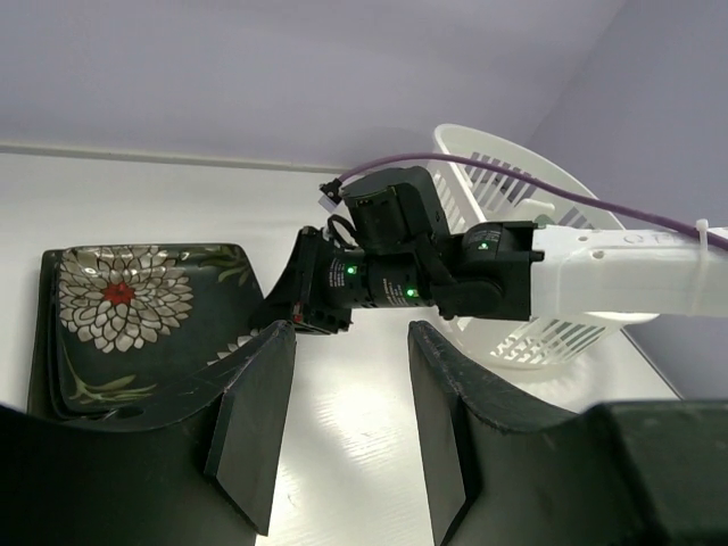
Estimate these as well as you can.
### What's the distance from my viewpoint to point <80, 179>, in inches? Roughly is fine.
23

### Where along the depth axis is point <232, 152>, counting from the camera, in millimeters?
747

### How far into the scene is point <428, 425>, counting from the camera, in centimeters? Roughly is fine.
10

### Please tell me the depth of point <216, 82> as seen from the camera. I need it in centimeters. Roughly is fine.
65

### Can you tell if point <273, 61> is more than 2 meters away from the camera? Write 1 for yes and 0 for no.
0

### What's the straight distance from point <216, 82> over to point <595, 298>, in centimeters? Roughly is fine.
59

